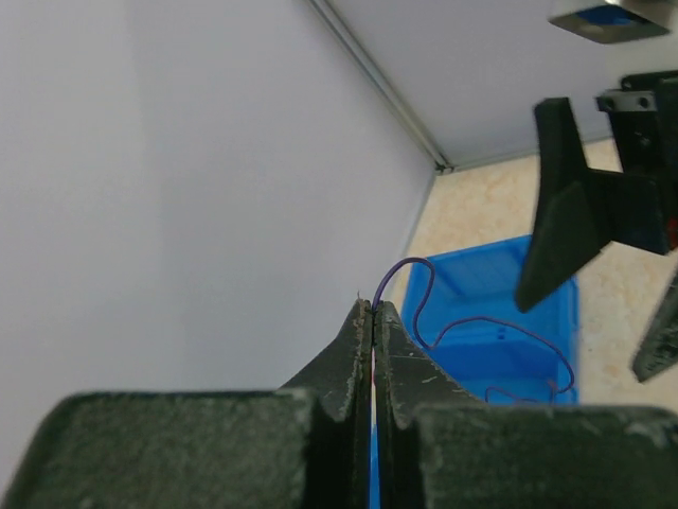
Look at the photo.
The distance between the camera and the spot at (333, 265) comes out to 86.7 cm.
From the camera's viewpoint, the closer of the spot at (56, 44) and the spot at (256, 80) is the spot at (56, 44).
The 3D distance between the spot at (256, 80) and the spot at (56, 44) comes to 28.6 cm.
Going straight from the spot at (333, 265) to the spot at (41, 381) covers 47.3 cm.
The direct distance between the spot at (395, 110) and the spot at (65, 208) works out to 66.9 cm.
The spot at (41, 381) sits 56.4 cm from the camera.
